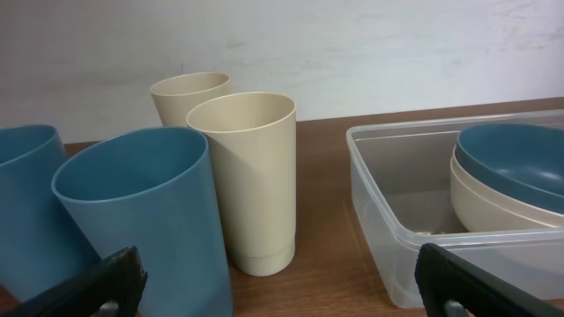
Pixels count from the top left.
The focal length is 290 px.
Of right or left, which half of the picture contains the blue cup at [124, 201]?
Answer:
left
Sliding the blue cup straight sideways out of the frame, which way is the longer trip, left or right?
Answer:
right
